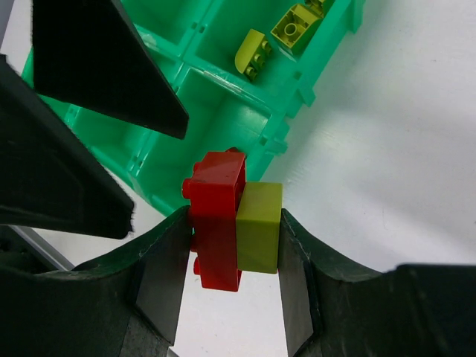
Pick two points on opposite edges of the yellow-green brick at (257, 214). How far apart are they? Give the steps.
Real size ≈ 4.2 cm
Endpoints: (254, 271), (260, 182)
Size in pixels = √((260 − 254)² + (271 − 182)²) = 89 px
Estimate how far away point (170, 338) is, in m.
0.106
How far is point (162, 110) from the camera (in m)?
0.145
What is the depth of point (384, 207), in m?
0.298
